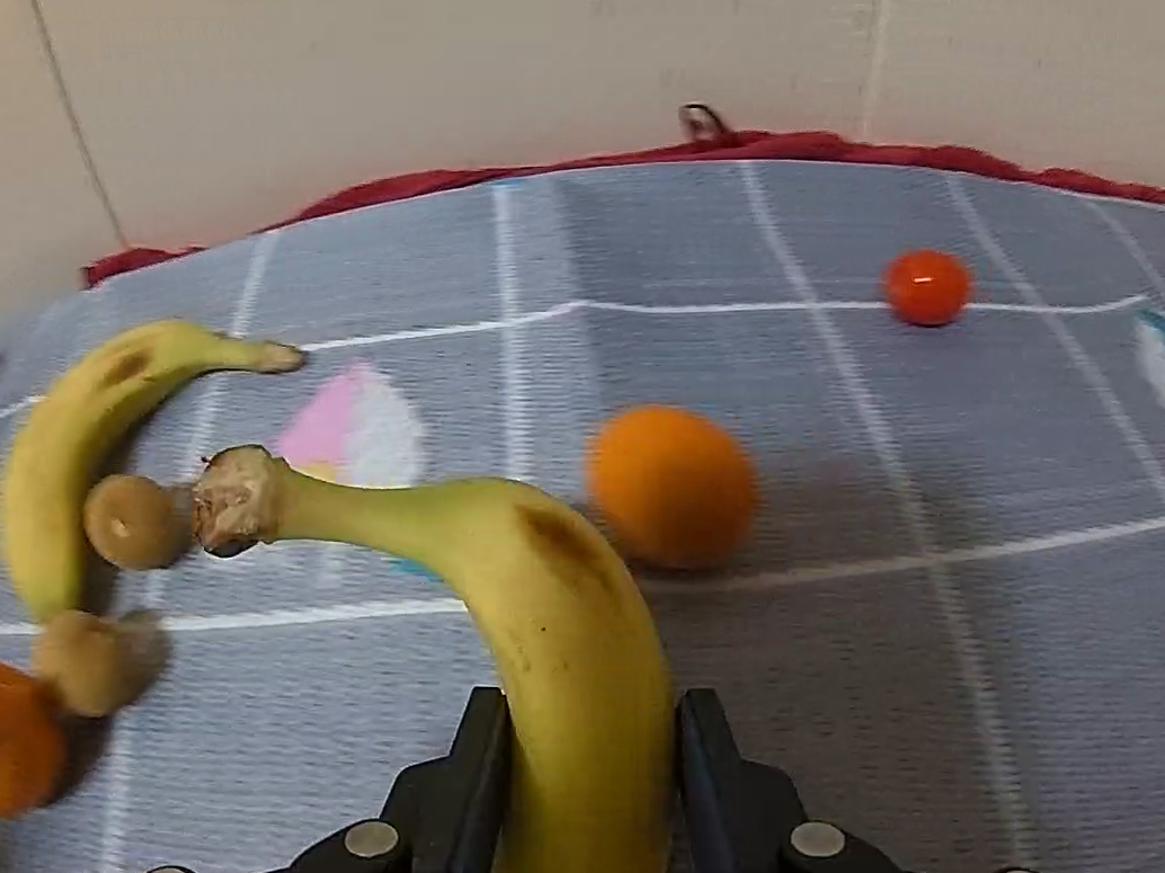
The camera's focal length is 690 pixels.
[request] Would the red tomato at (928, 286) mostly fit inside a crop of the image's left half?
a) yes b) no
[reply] b) no
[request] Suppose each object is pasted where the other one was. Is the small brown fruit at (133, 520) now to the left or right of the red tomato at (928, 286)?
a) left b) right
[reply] b) right
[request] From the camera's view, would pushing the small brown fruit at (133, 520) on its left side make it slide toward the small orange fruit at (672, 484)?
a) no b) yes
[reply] b) yes
